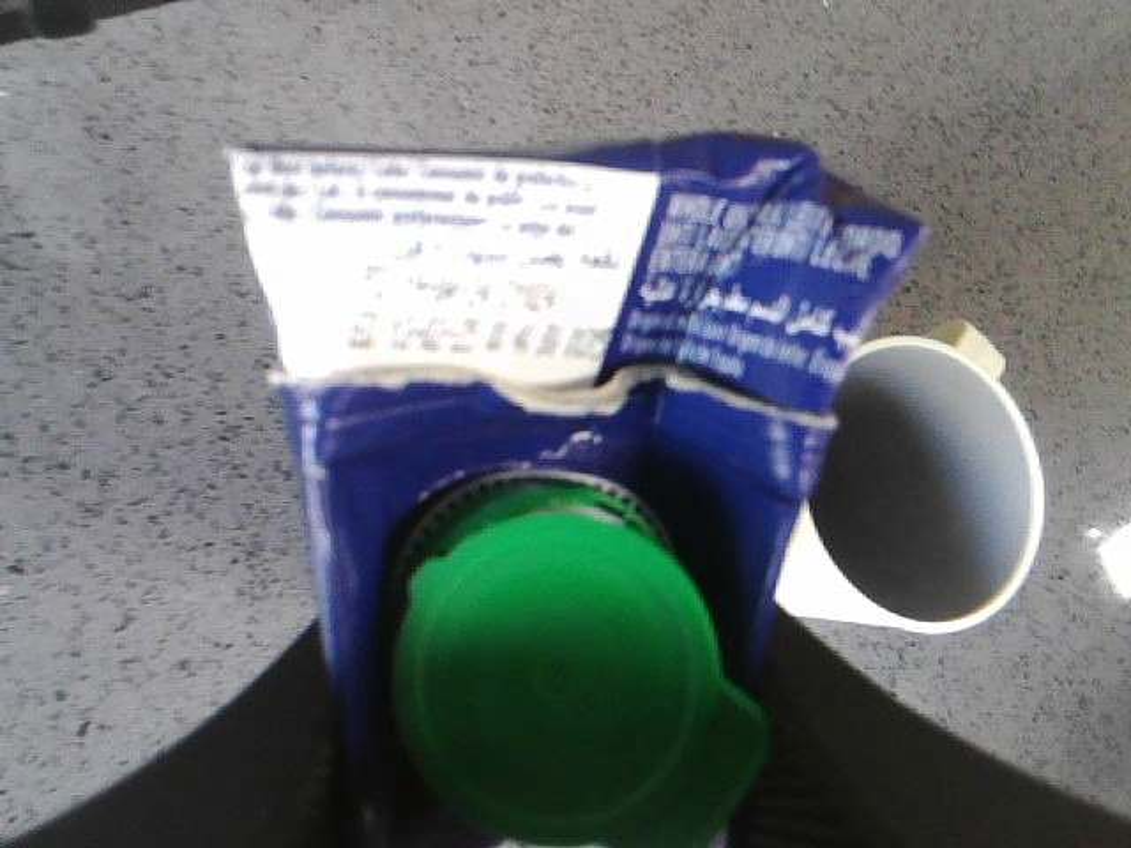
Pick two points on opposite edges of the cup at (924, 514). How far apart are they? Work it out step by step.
Real span ≈ 9.7 cm
Opposite edges: (887, 626), (984, 336)
Span in pixels = √((984 − 887)² + (626 − 336)²) = 306 px
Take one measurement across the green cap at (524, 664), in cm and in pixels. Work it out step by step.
Real span ≈ 2.9 cm
Opposite edges: (391, 664), (721, 664)
Span in pixels = 721 − 391 = 330 px
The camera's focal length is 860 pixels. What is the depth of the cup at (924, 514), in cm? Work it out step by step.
Distance from the camera = focal length × real span / span in pixels = 860 × 9.7 / 306 = 27.3 cm
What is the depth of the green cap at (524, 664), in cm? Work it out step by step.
Distance from the camera = focal length × real span / span in pixels = 860 × 2.9 / 330 = 7.6 cm
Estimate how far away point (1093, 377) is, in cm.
39.8
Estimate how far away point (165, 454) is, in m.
0.290
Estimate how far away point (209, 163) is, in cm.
31.3
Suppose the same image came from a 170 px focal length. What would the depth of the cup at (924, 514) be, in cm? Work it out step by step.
Distance from the camera = focal length × real span / span in pixels = 170 × 9.7 / 306 = 5.4 cm
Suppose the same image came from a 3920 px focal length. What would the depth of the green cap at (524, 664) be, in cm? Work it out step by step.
Distance from the camera = focal length × real span / span in pixels = 3920 × 2.9 / 330 = 34.4 cm
